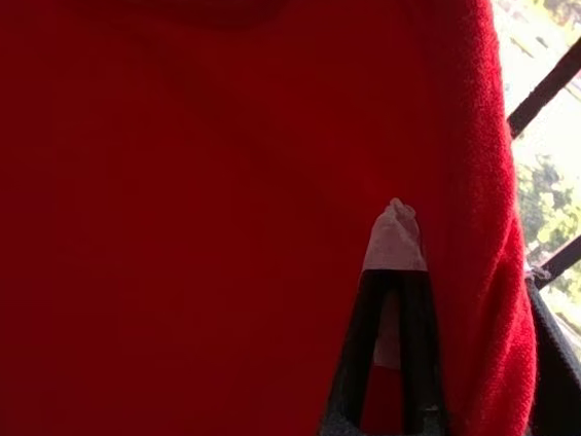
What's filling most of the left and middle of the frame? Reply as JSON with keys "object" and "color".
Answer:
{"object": "cloth", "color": "red"}
Estimate how far from the lens pixel [72, 362] is.
Answer:
17.4cm
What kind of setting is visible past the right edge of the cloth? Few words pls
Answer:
sunlit outdoors with greenery
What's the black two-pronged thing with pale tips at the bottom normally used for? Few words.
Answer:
gripping and picking things up
